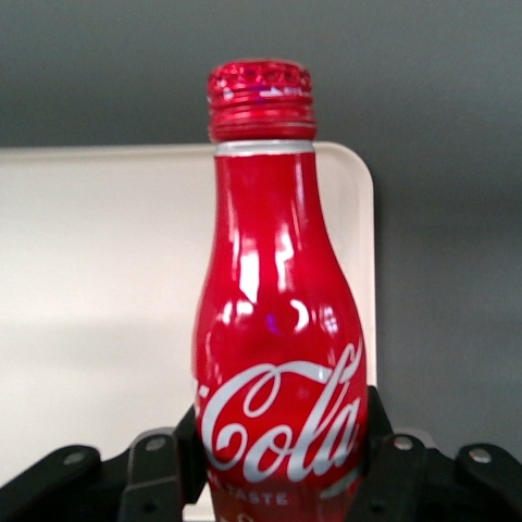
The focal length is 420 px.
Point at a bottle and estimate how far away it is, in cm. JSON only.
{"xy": [278, 343], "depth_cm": 9.9}
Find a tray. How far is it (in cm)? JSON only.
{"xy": [85, 241], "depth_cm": 31.2}
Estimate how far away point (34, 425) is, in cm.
31.0
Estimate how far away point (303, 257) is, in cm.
10.1
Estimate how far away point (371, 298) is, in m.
0.303
